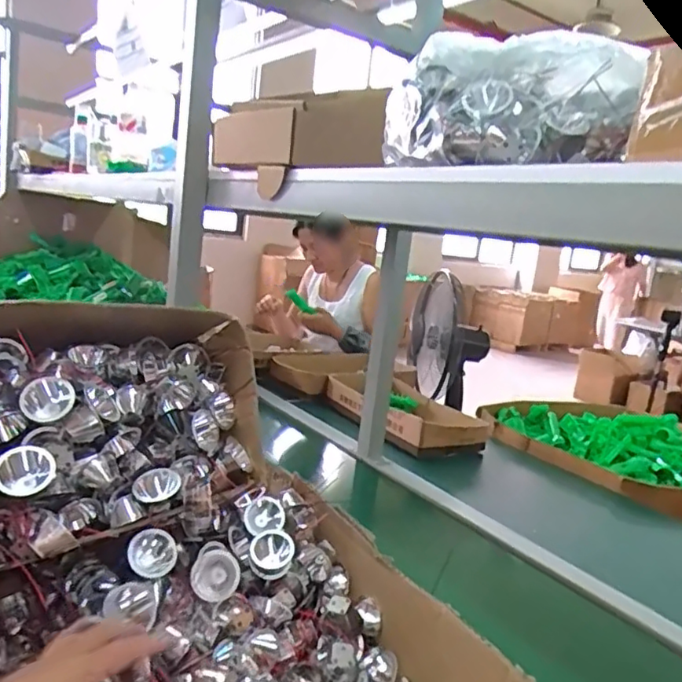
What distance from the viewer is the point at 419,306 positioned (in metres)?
1.552

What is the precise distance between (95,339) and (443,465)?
0.842m

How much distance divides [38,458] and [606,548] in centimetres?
106.9

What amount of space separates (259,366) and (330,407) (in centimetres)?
21.3

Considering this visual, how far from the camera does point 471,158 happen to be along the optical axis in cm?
46.9

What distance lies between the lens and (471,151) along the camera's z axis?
0.469 meters

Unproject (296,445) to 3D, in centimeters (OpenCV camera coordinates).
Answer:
(-14.2, 33.7, 193.4)

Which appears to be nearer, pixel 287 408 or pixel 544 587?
pixel 544 587

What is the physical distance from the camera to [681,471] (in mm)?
1215

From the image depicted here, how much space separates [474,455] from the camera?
1259 millimetres

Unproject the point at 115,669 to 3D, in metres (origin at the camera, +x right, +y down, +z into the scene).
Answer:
(-0.151, 0.221, 0.405)

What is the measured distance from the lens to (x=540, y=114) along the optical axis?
0.451m

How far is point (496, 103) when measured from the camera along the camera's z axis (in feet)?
1.555

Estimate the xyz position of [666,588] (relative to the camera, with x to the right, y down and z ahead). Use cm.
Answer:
(58.4, 44.5, 108.1)

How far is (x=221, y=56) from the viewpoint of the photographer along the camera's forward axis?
723 mm

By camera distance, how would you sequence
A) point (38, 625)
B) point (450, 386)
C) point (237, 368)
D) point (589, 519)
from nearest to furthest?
point (38, 625) → point (237, 368) → point (589, 519) → point (450, 386)

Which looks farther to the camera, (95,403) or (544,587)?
(544,587)

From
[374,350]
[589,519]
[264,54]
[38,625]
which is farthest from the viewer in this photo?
[589,519]

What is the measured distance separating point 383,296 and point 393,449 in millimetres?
358

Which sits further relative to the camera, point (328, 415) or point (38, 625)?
point (328, 415)

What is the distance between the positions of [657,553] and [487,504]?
33.2 cm

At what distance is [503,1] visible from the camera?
1922 mm

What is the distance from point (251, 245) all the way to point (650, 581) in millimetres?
2227
